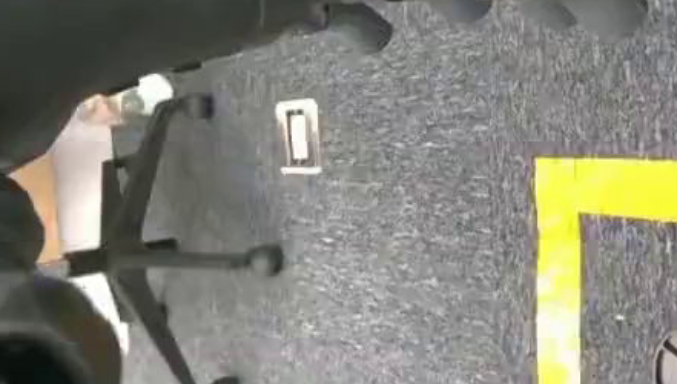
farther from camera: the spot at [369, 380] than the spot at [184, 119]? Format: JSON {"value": false}
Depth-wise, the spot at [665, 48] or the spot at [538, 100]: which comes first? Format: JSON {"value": "spot at [665, 48]"}
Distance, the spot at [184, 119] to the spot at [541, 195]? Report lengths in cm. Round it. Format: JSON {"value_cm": 91}
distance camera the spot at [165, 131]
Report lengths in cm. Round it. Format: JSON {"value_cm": 138}
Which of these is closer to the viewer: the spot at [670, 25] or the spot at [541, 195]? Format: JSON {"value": "spot at [670, 25]"}
